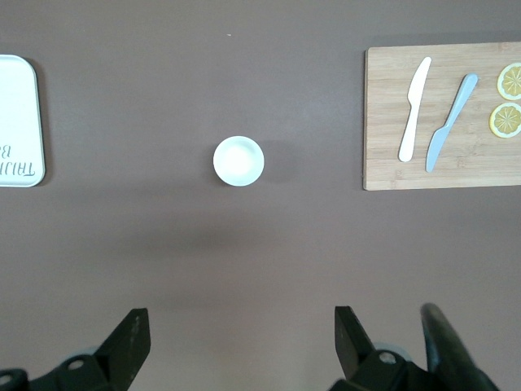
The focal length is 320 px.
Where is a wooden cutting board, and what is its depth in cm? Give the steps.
Pixel: (476, 158)
Edges: (442, 45), (442, 186)
Size in pixels = 186 - 45 = 141 px
Real size ≈ 23.6 cm
Depth = focal length · real size / size in pixels = 320 · 23.6 / 141 = 53.6 cm
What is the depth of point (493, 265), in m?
0.590
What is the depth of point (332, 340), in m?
0.614
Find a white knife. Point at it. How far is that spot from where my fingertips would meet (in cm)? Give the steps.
Where the fingertips would meet: pixel (241, 311), depth ≈ 16.4 cm
White knife: pixel (415, 94), depth ≈ 52.4 cm
Forward = object depth - fingertip depth = 52.4 - 16.4 = 36.0 cm
Right of the fingertips ≈ 26.7 cm
Down from the fingertips ≈ -23.2 cm
Distance = √(forward² + right² + down²) = √(36.0² + 26.7² + (-23.2)²) = 50.5 cm
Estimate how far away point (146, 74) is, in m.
0.532
